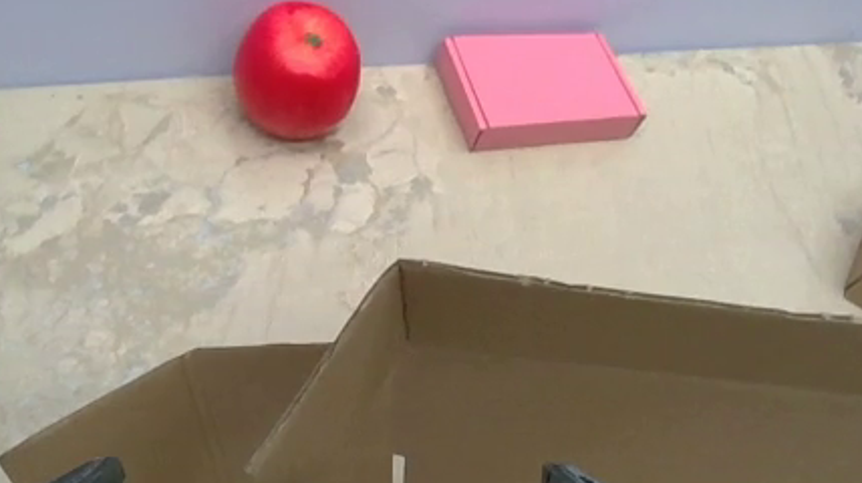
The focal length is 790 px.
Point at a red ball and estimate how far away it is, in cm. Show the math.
Pixel: (301, 53)
Opposite edges: (297, 3), (297, 139)
Size in the image = 139 - 3 = 136 px
True size ≈ 7.7 cm
Depth = focal length · true size / size in the image = 790 · 7.7 / 136 = 44.7 cm
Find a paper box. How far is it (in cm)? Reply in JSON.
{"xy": [518, 91], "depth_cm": 52.9}
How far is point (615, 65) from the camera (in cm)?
56.1
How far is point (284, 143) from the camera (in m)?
0.498
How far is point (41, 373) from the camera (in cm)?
39.8
